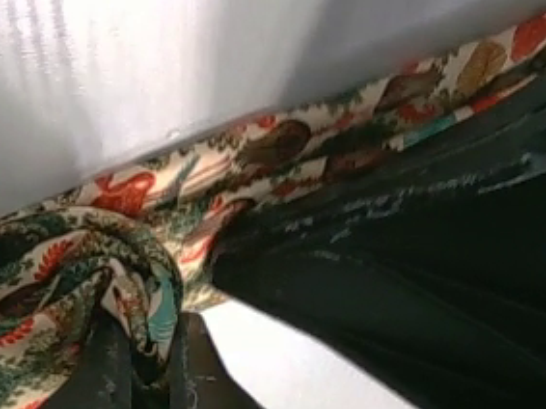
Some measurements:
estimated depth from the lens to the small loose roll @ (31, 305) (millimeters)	129
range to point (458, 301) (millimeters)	146
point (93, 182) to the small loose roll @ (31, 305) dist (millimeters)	27
